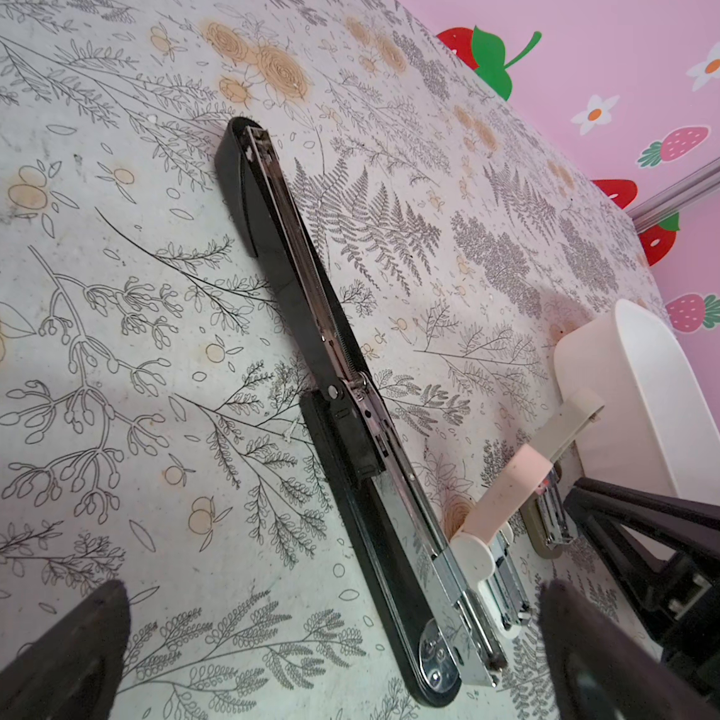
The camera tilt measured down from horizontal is 45°.
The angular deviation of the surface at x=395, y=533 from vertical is 19°.
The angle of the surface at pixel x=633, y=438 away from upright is 15°.
